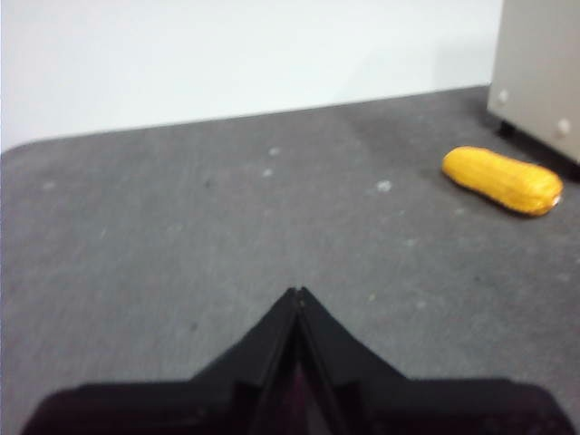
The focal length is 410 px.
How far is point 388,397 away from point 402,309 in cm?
26.1

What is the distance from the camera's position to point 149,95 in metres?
0.704

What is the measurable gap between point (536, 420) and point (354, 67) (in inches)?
29.49

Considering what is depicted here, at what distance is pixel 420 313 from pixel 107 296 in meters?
0.249

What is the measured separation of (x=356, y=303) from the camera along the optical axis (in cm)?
31.2

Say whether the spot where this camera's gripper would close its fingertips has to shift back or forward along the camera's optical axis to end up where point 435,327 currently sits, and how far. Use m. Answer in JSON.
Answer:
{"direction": "forward", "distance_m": 0.163}

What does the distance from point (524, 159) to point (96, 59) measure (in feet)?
2.108

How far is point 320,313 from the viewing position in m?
0.110

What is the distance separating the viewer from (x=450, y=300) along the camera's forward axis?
307mm

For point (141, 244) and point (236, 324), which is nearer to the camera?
point (236, 324)

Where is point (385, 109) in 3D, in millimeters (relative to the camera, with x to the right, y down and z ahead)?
(152, -186, 704)

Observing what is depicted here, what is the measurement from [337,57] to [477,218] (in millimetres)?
445

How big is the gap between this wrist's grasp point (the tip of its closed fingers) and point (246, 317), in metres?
0.194

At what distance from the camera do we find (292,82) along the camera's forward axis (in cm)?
73.2

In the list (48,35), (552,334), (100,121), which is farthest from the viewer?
(100,121)

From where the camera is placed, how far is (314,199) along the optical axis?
0.454 metres

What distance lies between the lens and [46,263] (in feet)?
1.282

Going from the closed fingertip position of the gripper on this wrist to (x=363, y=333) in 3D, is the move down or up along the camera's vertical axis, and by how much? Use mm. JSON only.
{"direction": "down", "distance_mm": 51}

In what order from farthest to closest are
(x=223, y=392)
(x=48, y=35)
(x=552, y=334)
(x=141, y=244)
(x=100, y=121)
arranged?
(x=100, y=121) → (x=48, y=35) → (x=141, y=244) → (x=552, y=334) → (x=223, y=392)

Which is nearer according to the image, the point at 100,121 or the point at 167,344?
the point at 167,344

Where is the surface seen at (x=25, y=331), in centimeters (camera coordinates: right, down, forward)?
(-20.7, 8.6, 31.5)

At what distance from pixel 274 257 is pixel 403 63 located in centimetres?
53.6

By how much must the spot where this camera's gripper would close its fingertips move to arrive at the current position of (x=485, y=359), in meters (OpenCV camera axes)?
(0.118, 0.060, 0.138)

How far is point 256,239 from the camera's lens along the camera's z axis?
15.57 inches

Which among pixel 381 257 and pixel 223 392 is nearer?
pixel 223 392

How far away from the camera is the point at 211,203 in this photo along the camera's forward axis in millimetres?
465

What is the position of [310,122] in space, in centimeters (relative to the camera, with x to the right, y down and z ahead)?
(2.2, -15.7, 67.7)
